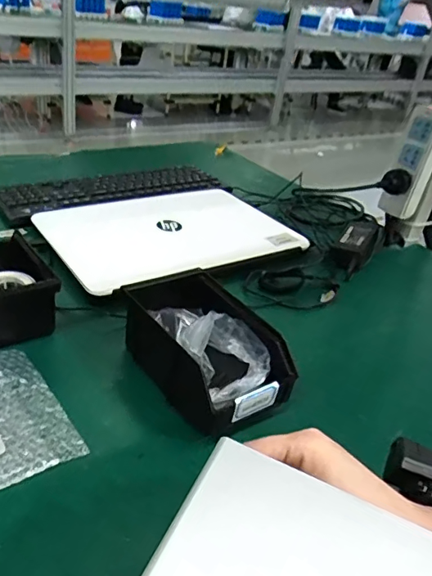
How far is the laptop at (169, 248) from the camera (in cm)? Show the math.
Opposite edges: (32, 217), (308, 247)
Physical size ~ 43.5 cm
Size in pixels = sqrt((308 - 32)**2 + (247 - 217)**2) = 278 px
Focal length ~ 490 px
Distance from the camera = focal length * physical size / size in pixels = 490 * 43.5 / 278 = 76.7 cm
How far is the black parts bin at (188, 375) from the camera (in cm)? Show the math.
Opposite edges: (146, 283), (259, 420)
Physical size ~ 18.5 cm
Size in pixels = sqrt((259 - 146)**2 + (420 - 283)**2) = 178 px
Distance from the camera = focal length * physical size / size in pixels = 490 * 18.5 / 178 = 50.9 cm
